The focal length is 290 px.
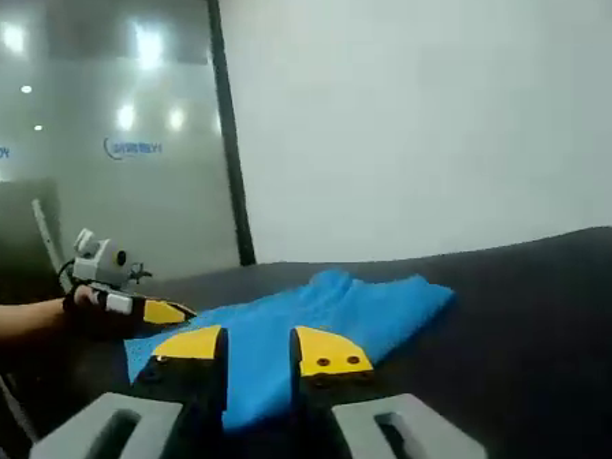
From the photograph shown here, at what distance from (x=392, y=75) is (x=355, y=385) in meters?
0.75

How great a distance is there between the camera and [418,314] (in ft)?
0.88

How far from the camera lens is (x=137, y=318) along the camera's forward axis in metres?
0.29

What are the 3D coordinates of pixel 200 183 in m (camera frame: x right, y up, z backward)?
(-0.451, 0.192, -1.167)

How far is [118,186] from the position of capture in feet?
3.08

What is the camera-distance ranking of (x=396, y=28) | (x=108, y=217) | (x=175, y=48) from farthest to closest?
(x=175, y=48) > (x=108, y=217) > (x=396, y=28)

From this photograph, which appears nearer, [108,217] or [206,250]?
[108,217]

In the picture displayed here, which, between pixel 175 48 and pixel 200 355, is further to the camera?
pixel 175 48

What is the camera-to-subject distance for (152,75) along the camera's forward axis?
102.8cm

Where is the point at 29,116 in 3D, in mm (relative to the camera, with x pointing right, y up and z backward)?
(-1070, 413, -672)

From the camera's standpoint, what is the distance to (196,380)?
0.07 m

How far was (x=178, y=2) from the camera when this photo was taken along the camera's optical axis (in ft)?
3.66

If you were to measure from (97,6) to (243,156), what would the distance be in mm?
1135

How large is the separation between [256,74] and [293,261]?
777mm

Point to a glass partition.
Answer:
(101, 115)

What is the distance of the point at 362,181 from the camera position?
0.79 meters

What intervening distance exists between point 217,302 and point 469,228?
548 millimetres

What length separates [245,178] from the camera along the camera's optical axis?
123.1 cm

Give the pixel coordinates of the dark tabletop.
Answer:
(566,321)
